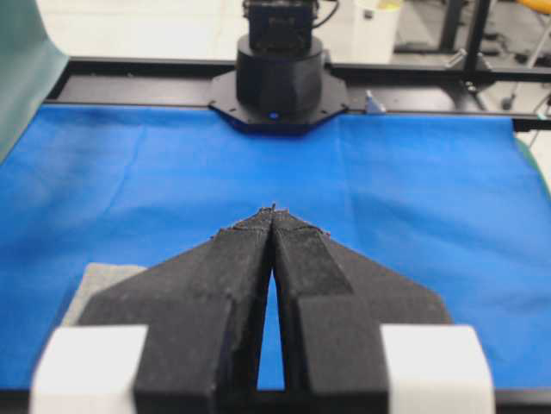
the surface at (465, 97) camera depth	33 inches
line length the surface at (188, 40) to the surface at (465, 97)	96 inches
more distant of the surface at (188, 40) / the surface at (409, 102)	the surface at (188, 40)
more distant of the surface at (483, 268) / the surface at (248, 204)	the surface at (248, 204)
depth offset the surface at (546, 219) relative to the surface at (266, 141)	-5 inches
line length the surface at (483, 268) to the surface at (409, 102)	14 inches
